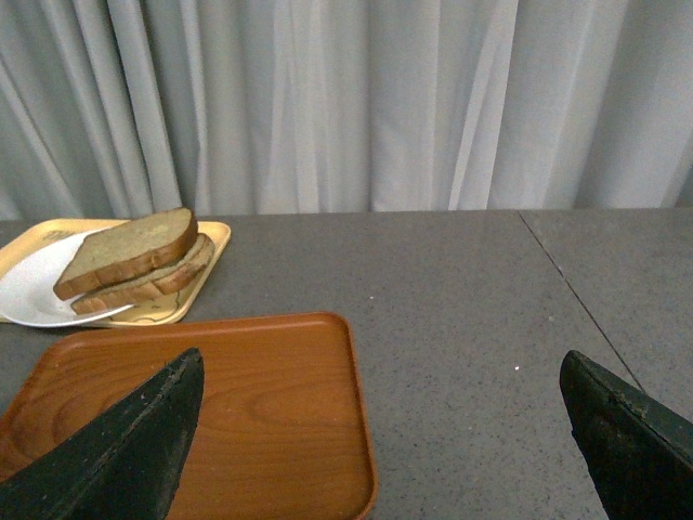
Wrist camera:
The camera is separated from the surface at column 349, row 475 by 324 millimeters.
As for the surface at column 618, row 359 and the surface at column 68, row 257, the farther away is the surface at column 68, row 257.
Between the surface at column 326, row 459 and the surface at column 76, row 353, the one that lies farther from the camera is the surface at column 76, row 353.
